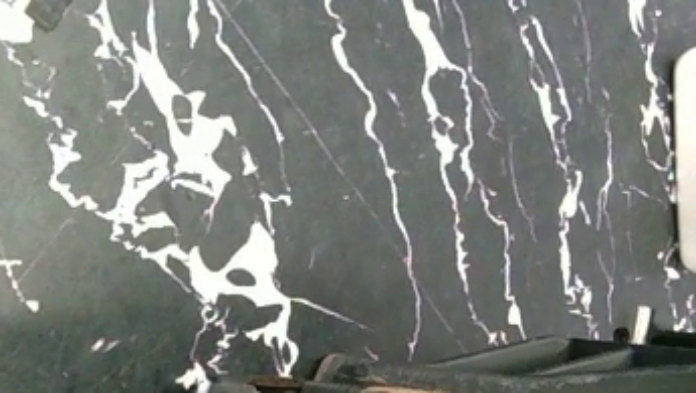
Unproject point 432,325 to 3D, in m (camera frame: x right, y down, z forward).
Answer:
(0.027, 0.042, 0.277)

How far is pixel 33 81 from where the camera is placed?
18.4 cm

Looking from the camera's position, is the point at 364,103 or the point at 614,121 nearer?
the point at 364,103

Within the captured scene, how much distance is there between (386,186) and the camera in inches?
10.37

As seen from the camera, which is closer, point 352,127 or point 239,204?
point 239,204

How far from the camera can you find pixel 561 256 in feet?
1.107

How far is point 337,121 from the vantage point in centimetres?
25.0

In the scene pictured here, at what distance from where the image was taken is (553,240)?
0.333m

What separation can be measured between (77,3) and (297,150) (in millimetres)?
69

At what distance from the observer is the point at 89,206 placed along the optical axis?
0.628 feet

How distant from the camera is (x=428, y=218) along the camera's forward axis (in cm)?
27.7

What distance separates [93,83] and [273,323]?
0.076m

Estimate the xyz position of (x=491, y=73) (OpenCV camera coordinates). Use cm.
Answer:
(4.9, -4.1, 30.5)

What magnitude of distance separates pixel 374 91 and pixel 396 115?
0.012 m

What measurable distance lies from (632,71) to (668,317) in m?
0.117

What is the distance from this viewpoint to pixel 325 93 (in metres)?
0.247

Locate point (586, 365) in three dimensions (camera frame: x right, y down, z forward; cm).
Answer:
(6.0, 4.3, 21.5)

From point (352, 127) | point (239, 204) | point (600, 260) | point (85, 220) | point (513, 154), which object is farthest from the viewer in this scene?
point (600, 260)

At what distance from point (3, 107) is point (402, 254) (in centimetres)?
12.9

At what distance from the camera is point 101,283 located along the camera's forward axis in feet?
0.631

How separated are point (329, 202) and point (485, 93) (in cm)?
8.5

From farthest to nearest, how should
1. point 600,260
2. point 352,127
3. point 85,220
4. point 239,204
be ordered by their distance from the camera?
point 600,260, point 352,127, point 239,204, point 85,220

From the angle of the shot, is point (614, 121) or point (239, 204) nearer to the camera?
point (239, 204)
